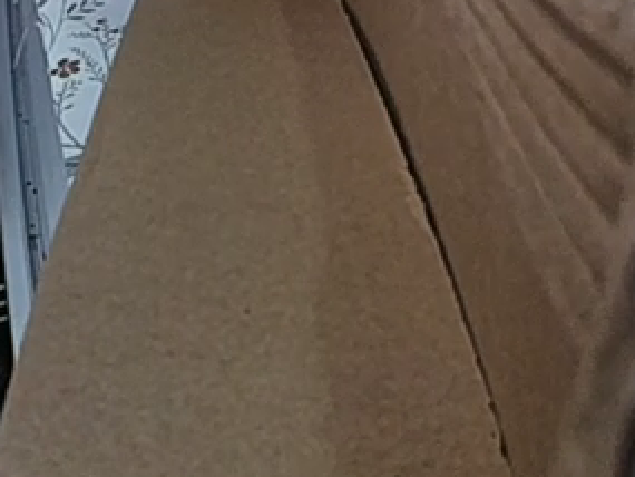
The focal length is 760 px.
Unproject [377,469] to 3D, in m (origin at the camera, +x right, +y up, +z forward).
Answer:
(0.005, -0.020, 0.063)

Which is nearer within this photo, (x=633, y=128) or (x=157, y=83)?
(x=633, y=128)

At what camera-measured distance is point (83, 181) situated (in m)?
0.102

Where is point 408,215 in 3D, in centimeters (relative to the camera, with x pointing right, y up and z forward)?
(1.1, 0.3, 9.3)

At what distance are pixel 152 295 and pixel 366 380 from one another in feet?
0.086

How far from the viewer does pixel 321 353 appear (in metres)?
0.075

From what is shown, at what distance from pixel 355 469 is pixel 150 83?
0.087 metres

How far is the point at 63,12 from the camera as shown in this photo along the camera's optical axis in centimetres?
35.7

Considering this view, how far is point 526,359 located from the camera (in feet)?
0.209

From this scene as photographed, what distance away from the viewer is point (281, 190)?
0.325 feet

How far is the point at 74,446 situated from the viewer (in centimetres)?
6.5

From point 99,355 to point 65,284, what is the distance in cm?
1.3

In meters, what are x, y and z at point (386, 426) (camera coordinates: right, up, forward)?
(0.006, -0.017, 0.067)

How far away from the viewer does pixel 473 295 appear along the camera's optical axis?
0.254 ft

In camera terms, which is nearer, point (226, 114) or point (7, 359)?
point (226, 114)

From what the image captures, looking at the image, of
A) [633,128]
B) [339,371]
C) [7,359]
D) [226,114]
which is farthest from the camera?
[7,359]

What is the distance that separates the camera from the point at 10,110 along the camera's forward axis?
308mm

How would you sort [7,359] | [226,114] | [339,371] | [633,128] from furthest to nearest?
[7,359]
[226,114]
[339,371]
[633,128]

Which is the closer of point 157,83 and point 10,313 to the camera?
point 157,83

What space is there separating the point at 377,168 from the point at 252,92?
0.032 metres

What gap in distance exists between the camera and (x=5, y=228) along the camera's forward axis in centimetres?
26.4

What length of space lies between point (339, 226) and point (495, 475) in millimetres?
39

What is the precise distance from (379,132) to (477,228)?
3.5 cm
